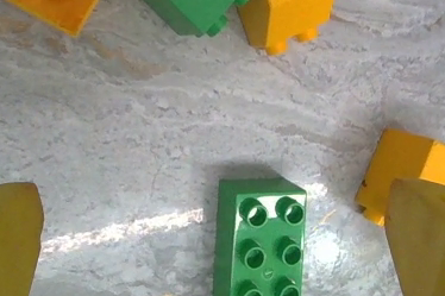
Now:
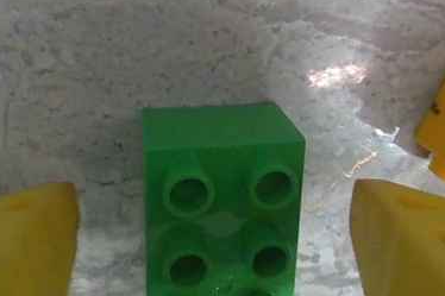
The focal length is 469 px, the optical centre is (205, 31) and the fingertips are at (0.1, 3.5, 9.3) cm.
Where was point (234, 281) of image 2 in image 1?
[274, 270]
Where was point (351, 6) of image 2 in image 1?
[320, 128]
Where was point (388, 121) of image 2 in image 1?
[340, 191]
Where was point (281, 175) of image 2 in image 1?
[298, 208]
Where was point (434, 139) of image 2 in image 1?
[366, 199]
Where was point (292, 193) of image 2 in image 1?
[303, 217]
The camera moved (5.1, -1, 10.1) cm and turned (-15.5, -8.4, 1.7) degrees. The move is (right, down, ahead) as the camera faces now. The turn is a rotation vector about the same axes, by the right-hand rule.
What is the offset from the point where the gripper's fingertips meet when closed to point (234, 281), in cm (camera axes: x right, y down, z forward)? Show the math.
In image 1: (274, 270)
Lens distortion: small
With the camera's turn undone = (274, 270) rotated by (15.5, 8.4, -1.7) degrees = (342, 128)
Shift in y = 128 - 281 = -153 px
Pixels from centre = 128 - 31 = 97 px
Depth = (focal length · move down - pixels from centre · move ahead) / shift = (469 · (-1) - 97 · 10.1) / (-153) = (-469 - 979.7) / (-153) = -1448.7 / (-153) = 9.5 cm
Right of the camera = (x - centre x) · depth / focal length = (234 - 205) · 9.5 / 469 = 0.6 cm
Down from the camera = (y - centre y) · depth / focal length = (281 - 31) · 9.5 / 469 = 5.1 cm
Offset = (right, down, depth) - fingertips = (0.6, 5.1, 9.5) - (0.1, 3.5, 9.3) = (0.5, 1.6, 0.2) cm
Would the fingertips close on that exact spot? maybe
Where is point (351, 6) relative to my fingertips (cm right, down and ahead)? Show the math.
In image 1: (320, 128)
Lens distortion: small
With the camera's turn undone = (320, 128) rotated by (15.5, 8.4, -1.7) degrees = (395, -4)
Shift in x = 395 - 351 = 44 px
Pixels from centre = 395 - 205 = 190 px
Depth = (focal length · move right - pixels from centre · move ahead) / shift = (469 · 5.1 - 190 · 10.1) / 44 = (2391.9 - 1919) / 44 = 472.9 / 44 = 10.7 cm
Right of the camera = (x - centre x) · depth / focal length = (351 - 205) · 10.7 / 469 = 3.3 cm
Down from the camera = (y - centre y) · depth / focal length = (6 - 31) · 10.7 / 469 = -0.6 cm
Offset = (right, down, depth) - fingertips = (3.3, -0.6, 10.7) - (0.1, 3.5, 9.3) = (3.2, -4.1, 1.4) cm
Would the fingertips close on that exact spot? no
